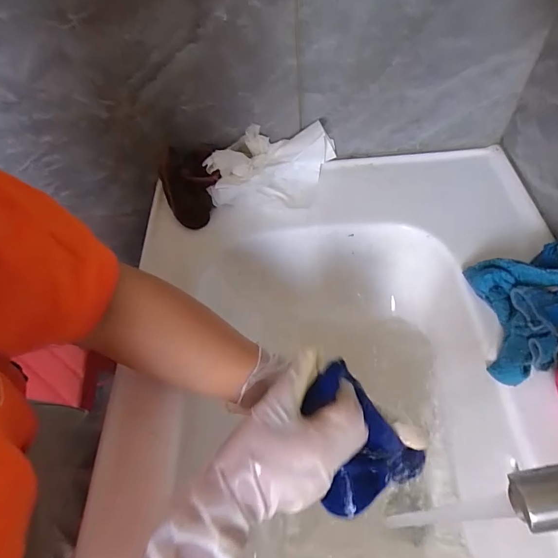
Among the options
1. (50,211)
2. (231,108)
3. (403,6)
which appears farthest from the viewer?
(231,108)

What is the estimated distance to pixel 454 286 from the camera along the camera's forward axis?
456 mm

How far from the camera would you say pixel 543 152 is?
0.432m

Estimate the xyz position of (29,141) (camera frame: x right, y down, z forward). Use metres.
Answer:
(-0.316, -0.175, 0.481)

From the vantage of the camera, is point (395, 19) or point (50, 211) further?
point (395, 19)

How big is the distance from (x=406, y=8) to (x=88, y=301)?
403 millimetres

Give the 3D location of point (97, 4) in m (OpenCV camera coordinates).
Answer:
(-0.174, -0.264, 0.353)

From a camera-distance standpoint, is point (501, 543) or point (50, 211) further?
point (501, 543)

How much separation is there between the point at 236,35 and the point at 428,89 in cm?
23.4

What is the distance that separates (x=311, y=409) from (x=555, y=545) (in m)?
0.282

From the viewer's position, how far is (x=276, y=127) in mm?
472

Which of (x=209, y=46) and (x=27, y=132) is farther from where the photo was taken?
(x=27, y=132)

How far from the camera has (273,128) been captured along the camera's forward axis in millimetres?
474

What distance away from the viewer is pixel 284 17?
0.366 metres

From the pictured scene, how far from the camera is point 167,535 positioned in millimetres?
245

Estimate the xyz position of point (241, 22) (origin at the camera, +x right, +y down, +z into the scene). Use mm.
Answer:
(-38, -265, 373)

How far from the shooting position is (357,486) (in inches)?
13.63

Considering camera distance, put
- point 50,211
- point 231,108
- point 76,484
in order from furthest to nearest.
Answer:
point 231,108, point 76,484, point 50,211

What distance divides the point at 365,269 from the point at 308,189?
13.3cm

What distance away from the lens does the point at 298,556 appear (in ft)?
1.311

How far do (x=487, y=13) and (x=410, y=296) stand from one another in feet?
1.070

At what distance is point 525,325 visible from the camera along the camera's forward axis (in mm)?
342

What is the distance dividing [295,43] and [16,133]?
361 mm
